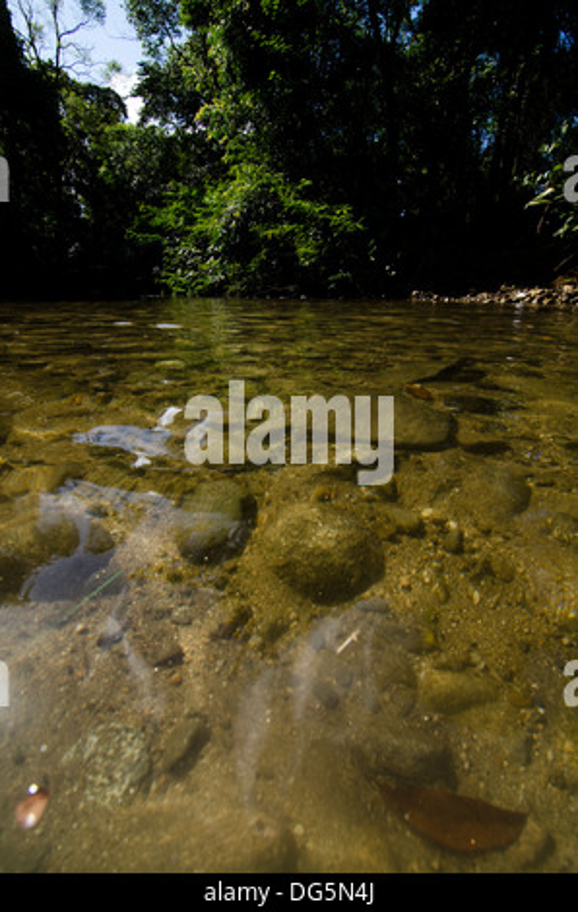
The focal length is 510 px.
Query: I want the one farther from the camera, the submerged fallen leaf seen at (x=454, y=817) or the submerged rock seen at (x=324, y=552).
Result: submerged rock
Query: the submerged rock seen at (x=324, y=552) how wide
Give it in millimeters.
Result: 162
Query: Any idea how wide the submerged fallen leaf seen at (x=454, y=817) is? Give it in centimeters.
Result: 4.7
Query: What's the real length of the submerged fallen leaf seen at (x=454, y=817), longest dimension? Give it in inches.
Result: 4.8
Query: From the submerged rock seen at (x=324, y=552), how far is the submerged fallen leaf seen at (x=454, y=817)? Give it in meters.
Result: 0.309
